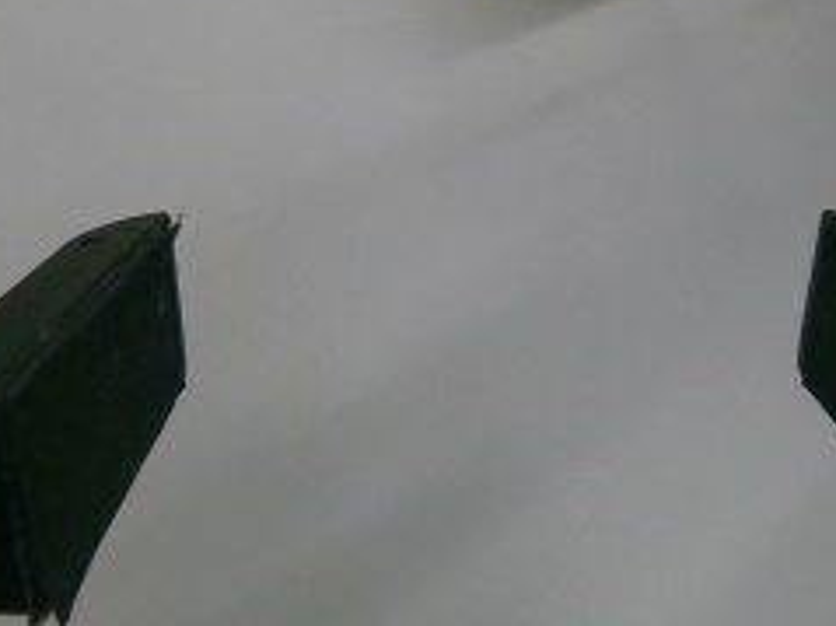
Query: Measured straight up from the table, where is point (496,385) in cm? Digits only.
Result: 0.0
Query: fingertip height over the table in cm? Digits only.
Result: 7.8
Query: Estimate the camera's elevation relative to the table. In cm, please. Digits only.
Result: 16.8
